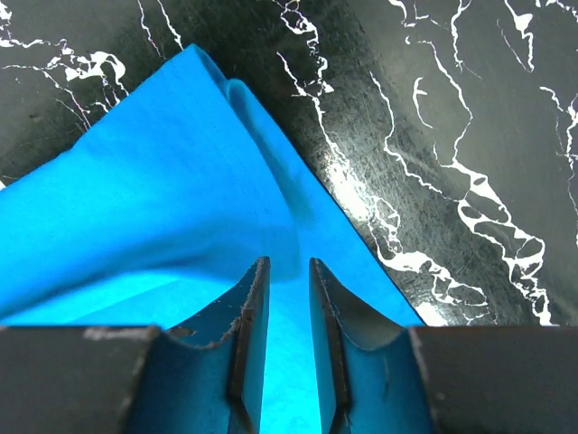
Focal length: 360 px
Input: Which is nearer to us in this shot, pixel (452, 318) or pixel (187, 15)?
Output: pixel (187, 15)
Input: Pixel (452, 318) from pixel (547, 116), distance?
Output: approx. 5.5 inches
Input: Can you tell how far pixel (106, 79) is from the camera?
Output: approx. 7.2 inches
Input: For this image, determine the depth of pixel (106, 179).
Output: approx. 7.9 inches
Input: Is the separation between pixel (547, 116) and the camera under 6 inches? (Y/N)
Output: N
